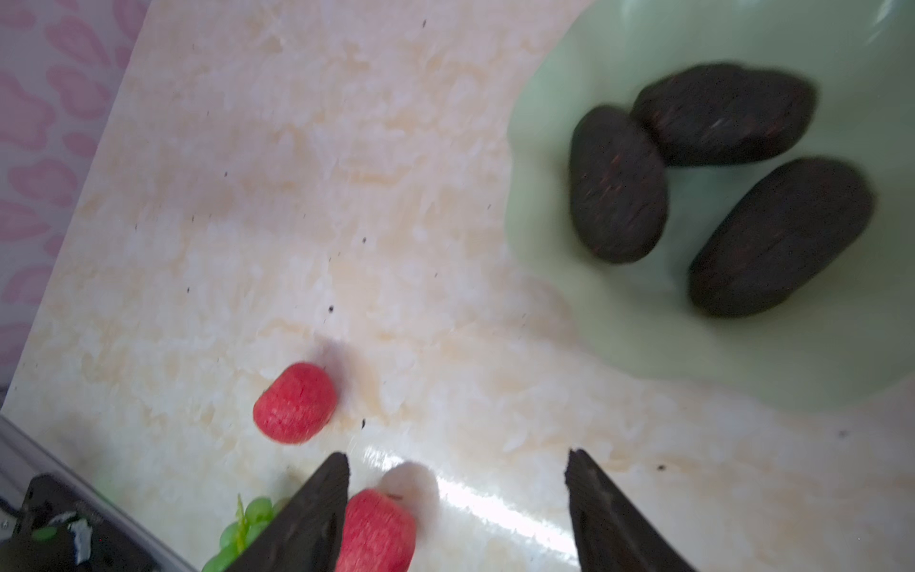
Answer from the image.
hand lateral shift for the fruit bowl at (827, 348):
17.0 centimeters to the right.
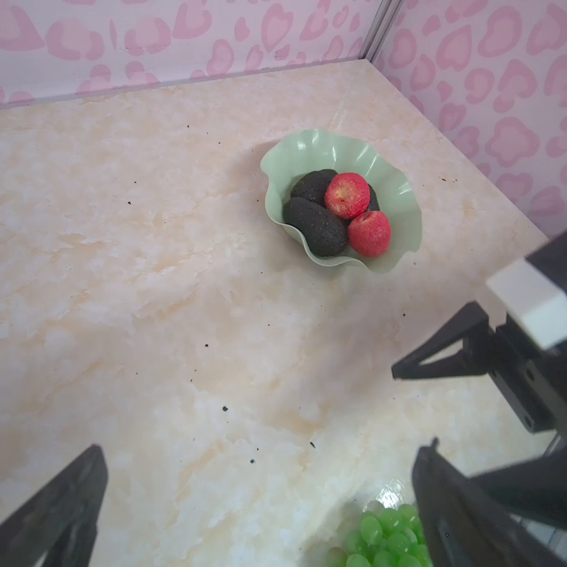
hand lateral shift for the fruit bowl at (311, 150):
8.4 centimeters to the right.
